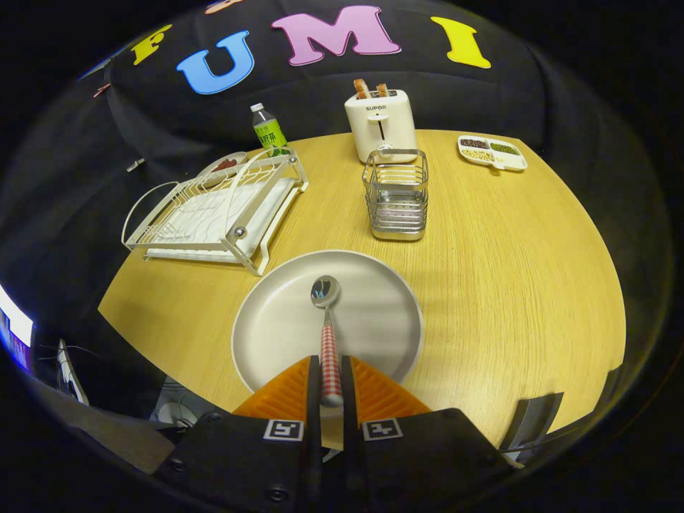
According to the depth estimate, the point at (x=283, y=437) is 0.052 meters from the camera.
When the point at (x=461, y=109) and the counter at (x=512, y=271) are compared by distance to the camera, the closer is the counter at (x=512, y=271).
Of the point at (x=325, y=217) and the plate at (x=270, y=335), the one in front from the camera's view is the plate at (x=270, y=335).
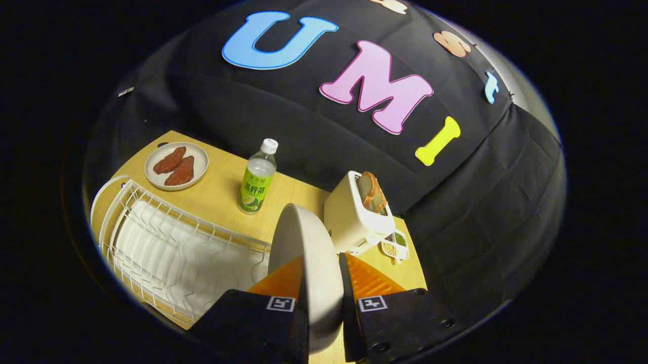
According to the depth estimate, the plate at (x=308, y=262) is 0.097 meters from the camera.
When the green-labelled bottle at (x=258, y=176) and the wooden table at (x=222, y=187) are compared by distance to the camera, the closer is the green-labelled bottle.
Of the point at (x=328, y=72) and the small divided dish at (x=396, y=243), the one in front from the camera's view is the point at (x=328, y=72).
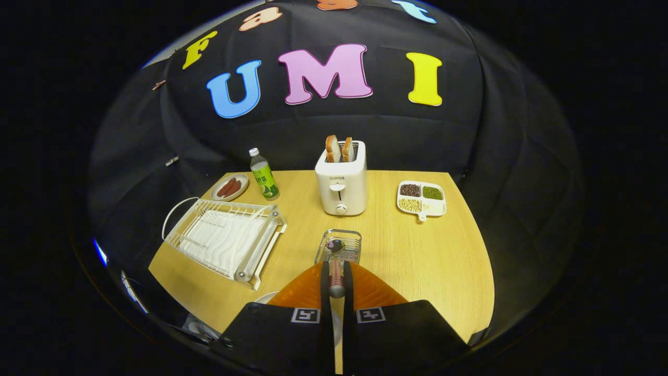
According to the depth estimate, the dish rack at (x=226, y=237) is 0.423 meters from the camera.
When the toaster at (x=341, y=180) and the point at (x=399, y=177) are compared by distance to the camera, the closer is the toaster at (x=341, y=180).
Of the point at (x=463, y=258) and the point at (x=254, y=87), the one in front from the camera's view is the point at (x=463, y=258).
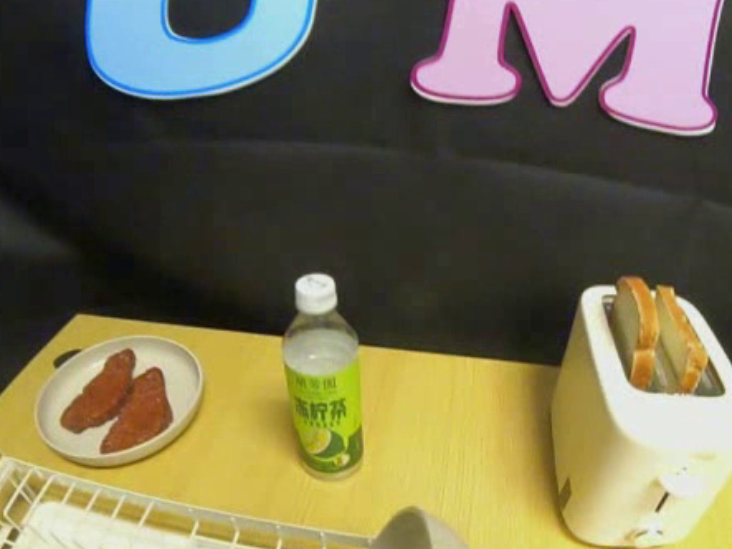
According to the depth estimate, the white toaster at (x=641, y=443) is 0.295 meters from the camera.
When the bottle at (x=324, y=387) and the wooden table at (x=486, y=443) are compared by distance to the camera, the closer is the bottle.
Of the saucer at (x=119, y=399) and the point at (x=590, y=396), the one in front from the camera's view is the point at (x=590, y=396).
